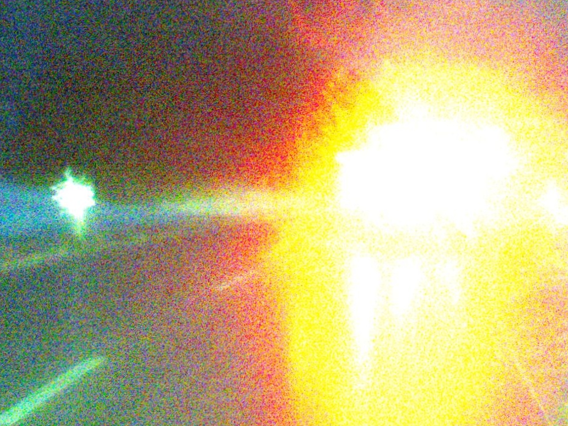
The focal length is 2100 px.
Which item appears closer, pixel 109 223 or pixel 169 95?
pixel 109 223

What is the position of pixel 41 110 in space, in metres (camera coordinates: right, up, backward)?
(-5.96, 2.51, -51.83)

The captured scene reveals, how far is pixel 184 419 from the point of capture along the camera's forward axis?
477 inches

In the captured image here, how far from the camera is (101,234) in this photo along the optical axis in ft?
114

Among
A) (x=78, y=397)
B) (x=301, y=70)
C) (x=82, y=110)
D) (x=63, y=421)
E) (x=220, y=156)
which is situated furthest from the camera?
(x=301, y=70)

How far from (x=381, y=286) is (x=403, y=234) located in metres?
0.93

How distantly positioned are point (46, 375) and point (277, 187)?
160ft

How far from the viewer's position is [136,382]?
47.5 ft

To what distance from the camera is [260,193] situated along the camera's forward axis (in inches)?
2449

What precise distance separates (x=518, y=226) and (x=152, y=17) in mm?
20804

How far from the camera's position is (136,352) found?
605 inches

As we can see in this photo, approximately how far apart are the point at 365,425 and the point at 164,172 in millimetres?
40380

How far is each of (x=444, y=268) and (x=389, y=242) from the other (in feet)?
3.29

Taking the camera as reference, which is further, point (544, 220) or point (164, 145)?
point (164, 145)

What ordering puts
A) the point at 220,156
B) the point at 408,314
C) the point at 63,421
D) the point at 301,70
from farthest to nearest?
the point at 301,70, the point at 220,156, the point at 408,314, the point at 63,421

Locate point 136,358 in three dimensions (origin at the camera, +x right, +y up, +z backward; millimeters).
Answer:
(-1067, -1049, -15274)

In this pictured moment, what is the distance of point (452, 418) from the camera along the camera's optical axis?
12562mm

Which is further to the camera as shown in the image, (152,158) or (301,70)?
(301,70)

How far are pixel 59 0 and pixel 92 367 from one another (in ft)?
122

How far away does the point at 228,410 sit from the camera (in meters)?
12.6

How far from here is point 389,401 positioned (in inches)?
523

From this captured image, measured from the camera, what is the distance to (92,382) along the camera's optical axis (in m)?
14.3

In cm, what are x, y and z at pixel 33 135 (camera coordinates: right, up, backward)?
(-626, 191, -5257)
